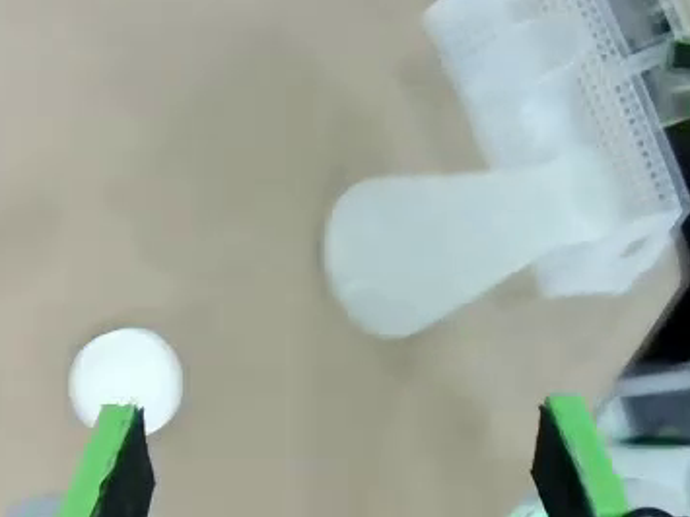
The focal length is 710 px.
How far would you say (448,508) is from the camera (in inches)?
18.50

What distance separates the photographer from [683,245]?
173.4 centimetres

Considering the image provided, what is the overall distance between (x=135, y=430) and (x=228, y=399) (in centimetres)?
24.6

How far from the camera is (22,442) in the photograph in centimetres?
29.4

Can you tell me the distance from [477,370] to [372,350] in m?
0.109

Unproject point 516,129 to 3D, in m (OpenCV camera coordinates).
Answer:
(0.137, -0.103, 0.545)

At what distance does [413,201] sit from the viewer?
0.406m

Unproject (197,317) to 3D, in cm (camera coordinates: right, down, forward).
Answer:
(-7.9, 3.2, 37.1)

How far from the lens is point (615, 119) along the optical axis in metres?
0.667

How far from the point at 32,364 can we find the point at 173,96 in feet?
0.563

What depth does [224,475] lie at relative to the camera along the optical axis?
0.362 meters

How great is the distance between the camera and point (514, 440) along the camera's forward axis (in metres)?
0.533

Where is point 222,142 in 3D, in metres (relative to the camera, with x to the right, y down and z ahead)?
(-0.072, -0.067, 0.404)

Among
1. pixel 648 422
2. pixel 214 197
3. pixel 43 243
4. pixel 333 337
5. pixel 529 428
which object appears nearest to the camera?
pixel 43 243

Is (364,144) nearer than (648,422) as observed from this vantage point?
Yes

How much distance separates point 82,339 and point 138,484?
0.212 m

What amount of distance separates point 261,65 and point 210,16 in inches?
1.79

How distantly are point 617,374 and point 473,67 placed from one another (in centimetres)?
33.7

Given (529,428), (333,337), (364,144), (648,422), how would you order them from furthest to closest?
(648,422) → (529,428) → (364,144) → (333,337)

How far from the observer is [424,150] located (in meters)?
0.526

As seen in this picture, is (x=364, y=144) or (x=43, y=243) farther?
(x=364, y=144)

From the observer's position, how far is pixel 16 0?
32.9cm

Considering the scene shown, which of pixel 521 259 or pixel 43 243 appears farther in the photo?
pixel 521 259
